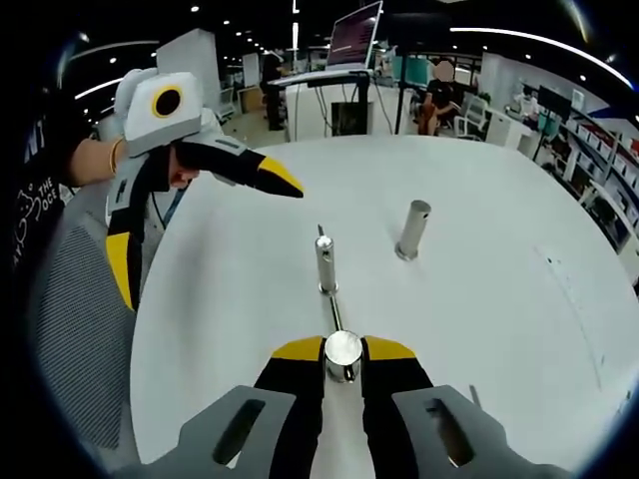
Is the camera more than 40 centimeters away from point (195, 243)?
No.

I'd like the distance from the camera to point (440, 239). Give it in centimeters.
Close to 23.6 centimeters.

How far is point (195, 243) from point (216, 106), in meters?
Straight line: 4.064 meters.

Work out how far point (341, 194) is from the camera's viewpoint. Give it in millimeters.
Close to 304 millimeters.

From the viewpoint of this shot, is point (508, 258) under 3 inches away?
No.

